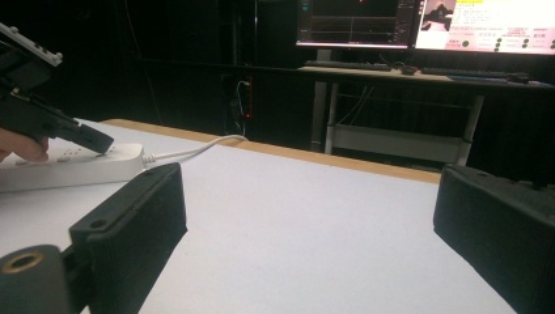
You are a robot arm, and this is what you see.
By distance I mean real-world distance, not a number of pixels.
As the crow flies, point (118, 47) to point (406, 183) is 139.3 centimetres.
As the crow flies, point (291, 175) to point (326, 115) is 170.3 centimetres.
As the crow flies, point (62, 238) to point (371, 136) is 173.5 centimetres.
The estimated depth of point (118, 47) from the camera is 130.5 centimetres.
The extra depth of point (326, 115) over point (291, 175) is 163.7 centimetres.
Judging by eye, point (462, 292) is 22.8 centimetres from the camera.
